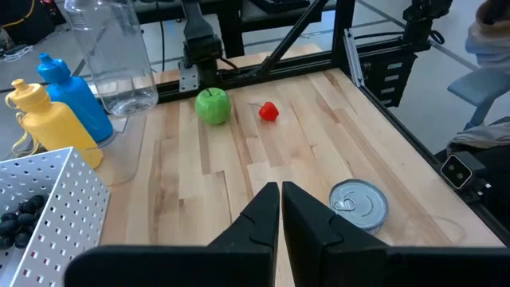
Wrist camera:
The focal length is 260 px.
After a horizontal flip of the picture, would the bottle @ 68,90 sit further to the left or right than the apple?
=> Right
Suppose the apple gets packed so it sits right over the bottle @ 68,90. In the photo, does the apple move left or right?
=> Left
